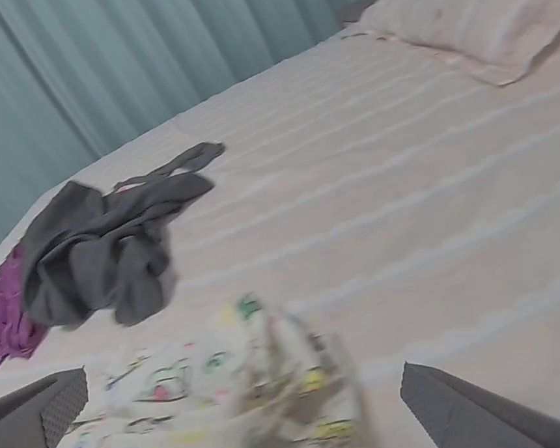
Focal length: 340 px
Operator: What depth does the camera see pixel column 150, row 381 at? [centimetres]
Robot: 22.9 cm
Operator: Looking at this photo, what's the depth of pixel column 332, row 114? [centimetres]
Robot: 56.8 cm
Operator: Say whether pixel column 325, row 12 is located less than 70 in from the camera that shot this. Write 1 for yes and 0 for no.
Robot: 1
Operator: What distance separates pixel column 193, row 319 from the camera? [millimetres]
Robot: 331 mm
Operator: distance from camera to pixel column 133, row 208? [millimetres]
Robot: 481 mm
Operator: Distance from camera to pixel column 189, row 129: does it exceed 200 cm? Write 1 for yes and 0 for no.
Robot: 0
